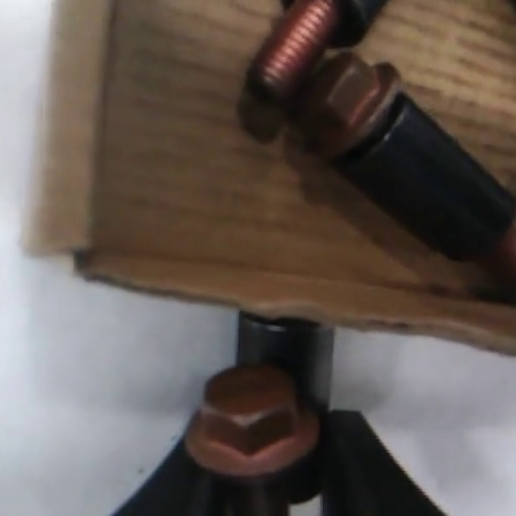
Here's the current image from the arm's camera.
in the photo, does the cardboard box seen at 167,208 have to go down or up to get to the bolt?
down
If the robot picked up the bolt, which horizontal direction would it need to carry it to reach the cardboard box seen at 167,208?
left
